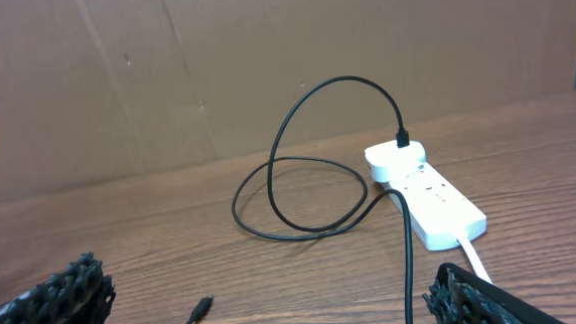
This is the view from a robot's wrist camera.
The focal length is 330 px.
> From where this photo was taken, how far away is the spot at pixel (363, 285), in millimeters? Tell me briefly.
The camera is separated from the spot at pixel (363, 285) by 308 millimeters.
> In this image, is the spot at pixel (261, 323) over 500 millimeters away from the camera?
no
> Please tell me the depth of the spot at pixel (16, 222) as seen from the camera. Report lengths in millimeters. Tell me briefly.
The estimated depth of the spot at pixel (16, 222) from the camera is 594 millimeters.
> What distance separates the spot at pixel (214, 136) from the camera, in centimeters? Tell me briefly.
Relative to the camera, the spot at pixel (214, 136) sits at a depth of 62 centimeters.
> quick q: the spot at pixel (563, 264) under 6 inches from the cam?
no
